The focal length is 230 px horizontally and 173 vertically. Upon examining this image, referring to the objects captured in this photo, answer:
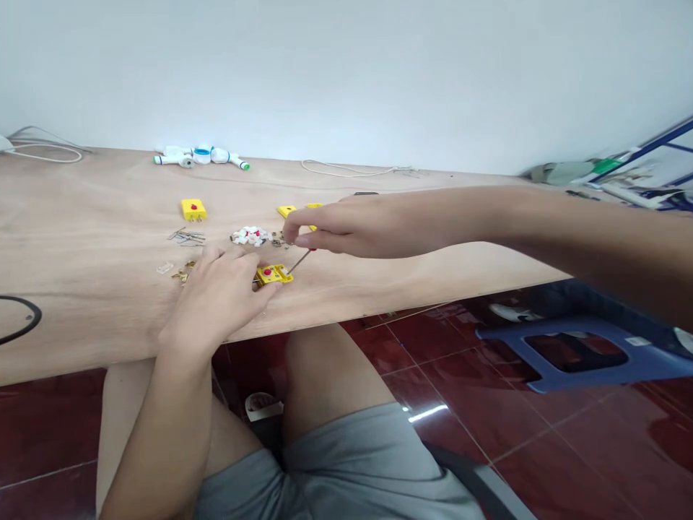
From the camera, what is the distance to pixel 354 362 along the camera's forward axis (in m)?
0.48

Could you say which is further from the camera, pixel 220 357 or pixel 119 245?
pixel 220 357

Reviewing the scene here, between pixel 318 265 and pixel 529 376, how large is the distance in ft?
5.32

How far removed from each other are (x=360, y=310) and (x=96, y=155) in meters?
0.64

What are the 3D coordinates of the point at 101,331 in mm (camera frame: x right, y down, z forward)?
(-232, 96, 156)

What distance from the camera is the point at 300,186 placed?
53.4cm

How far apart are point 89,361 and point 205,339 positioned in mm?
118

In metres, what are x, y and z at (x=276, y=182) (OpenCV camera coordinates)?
(-0.153, -0.237, 0.505)

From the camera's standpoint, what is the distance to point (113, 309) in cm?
17.5

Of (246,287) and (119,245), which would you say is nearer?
(246,287)

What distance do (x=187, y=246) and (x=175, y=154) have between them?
33.3 cm

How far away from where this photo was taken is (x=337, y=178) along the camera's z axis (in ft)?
2.07

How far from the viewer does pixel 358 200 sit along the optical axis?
0.624 feet

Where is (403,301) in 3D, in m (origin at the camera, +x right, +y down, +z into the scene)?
(0.074, 0.078, 0.381)

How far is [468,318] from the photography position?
174.3 cm

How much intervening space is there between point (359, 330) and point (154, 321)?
1.01m

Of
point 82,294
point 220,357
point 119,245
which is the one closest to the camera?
point 82,294

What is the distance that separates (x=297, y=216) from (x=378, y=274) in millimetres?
230

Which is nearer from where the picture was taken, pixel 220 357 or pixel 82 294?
pixel 82 294

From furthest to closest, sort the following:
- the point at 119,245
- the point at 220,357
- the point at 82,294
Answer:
the point at 220,357, the point at 119,245, the point at 82,294

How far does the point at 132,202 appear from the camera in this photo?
0.29 m

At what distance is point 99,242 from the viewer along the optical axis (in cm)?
21.4

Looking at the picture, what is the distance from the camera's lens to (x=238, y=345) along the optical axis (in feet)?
3.23
